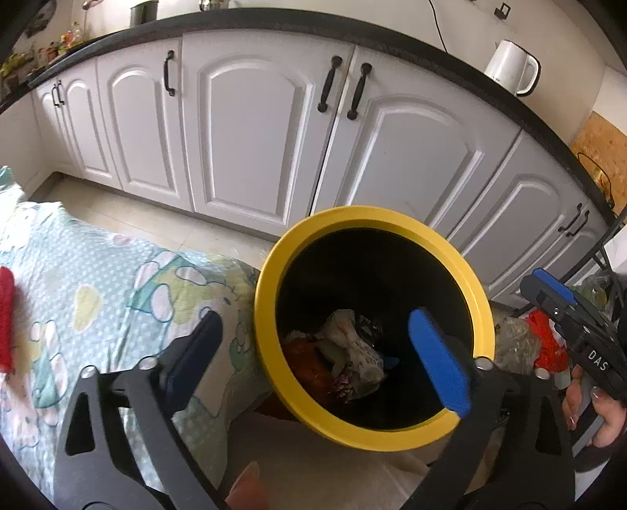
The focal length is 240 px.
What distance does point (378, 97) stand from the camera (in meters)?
0.395

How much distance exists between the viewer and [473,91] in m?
0.316

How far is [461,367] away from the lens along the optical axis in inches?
2.63

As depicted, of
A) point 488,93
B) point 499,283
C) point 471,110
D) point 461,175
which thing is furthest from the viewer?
point 499,283

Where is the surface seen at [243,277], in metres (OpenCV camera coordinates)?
(-0.068, 0.027, 0.226)

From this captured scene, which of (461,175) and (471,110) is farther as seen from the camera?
(461,175)

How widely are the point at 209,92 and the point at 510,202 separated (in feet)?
2.625

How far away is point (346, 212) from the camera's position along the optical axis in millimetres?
287

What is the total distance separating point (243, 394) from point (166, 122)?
684mm

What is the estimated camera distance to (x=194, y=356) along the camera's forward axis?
0.279 feet

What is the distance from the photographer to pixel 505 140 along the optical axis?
0.363m

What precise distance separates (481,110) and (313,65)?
1.153ft

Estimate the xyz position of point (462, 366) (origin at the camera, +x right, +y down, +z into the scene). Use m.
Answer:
(0.053, 0.042, 0.067)

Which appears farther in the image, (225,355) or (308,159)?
(308,159)

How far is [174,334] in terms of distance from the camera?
12.1 centimetres

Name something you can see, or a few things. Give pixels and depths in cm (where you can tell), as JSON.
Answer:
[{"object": "patterned cloth", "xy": [98, 283]}, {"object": "yellow-rimmed black trash bin", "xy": [270, 274], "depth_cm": 21.6}]

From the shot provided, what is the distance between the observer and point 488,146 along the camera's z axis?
39.3cm

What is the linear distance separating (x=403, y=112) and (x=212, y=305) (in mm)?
474
